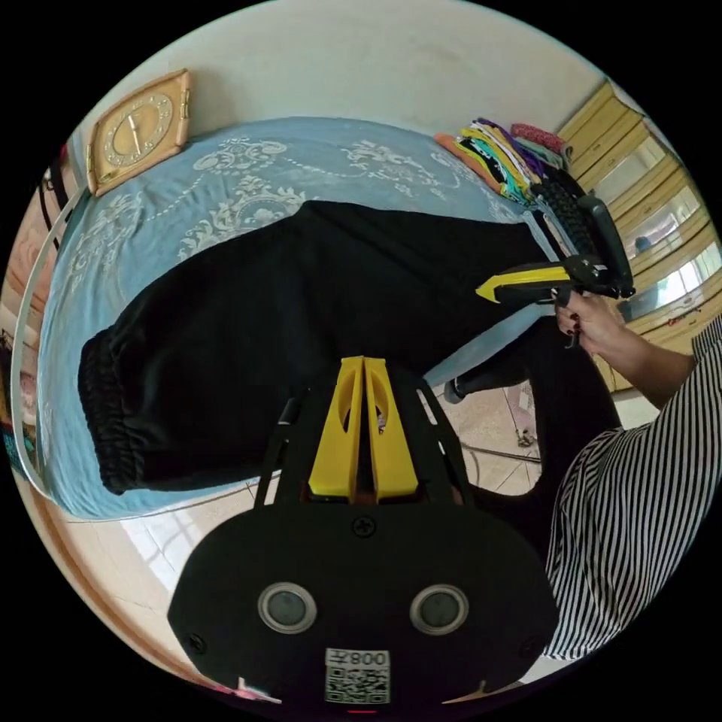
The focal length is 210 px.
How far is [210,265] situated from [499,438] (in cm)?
154.9

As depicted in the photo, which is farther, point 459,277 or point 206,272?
point 459,277

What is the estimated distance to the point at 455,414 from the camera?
1090 millimetres

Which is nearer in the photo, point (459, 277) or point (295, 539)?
point (295, 539)

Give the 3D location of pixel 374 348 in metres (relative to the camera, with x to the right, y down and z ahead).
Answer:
(0.014, -0.028, 0.310)

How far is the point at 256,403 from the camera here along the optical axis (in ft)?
0.812

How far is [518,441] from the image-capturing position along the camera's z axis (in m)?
1.188

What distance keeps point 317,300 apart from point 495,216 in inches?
31.92

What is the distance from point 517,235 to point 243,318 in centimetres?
94.2

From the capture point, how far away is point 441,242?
16.08 inches

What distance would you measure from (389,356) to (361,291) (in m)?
0.117

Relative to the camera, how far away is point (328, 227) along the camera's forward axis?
13.18 inches

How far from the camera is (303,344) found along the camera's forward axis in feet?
0.929

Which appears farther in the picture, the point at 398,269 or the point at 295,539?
the point at 398,269

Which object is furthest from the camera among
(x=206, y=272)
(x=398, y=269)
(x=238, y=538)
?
(x=398, y=269)

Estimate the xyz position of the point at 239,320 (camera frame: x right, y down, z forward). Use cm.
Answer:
(-17.9, -6.7, 26.5)

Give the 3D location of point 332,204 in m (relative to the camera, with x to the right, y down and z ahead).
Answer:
(-0.067, -0.323, 0.343)

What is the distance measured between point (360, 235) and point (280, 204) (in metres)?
0.204

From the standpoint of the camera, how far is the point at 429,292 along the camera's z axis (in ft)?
1.181

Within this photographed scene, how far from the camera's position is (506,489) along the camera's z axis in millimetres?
1106

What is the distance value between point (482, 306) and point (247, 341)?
0.432m

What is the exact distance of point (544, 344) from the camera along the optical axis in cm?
48.2

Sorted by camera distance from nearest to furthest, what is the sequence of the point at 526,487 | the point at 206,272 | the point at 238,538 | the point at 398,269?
the point at 238,538 → the point at 206,272 → the point at 398,269 → the point at 526,487
